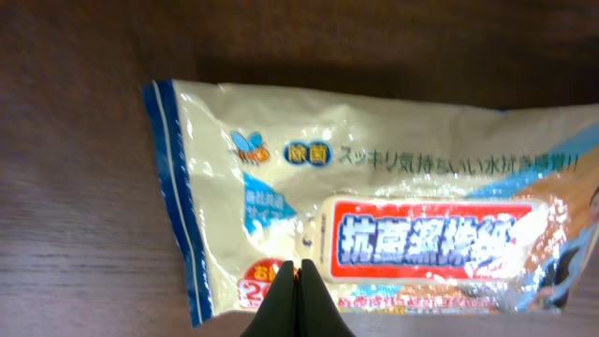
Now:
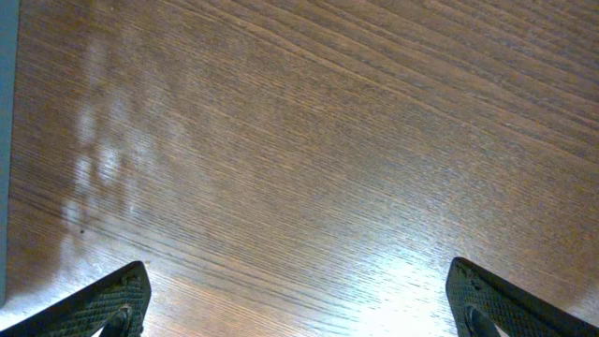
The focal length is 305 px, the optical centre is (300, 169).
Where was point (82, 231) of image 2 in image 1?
out of view
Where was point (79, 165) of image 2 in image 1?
out of view
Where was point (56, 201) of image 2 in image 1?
out of view
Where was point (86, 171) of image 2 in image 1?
out of view
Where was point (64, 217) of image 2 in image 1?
out of view
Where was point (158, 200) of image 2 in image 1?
out of view
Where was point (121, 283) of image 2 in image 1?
on the gripper
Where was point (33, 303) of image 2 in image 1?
out of view
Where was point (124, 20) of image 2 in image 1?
out of view
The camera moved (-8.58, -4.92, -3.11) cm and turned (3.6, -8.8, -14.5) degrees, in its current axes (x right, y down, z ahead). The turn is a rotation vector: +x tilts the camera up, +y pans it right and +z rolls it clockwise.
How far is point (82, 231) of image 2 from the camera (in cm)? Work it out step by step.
In image 1: out of view, so can't triangulate
Depth by eye ≈ 22.1 cm
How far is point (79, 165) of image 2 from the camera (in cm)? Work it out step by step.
In image 1: out of view, so can't triangulate
Depth by eye ≈ 20.1 cm
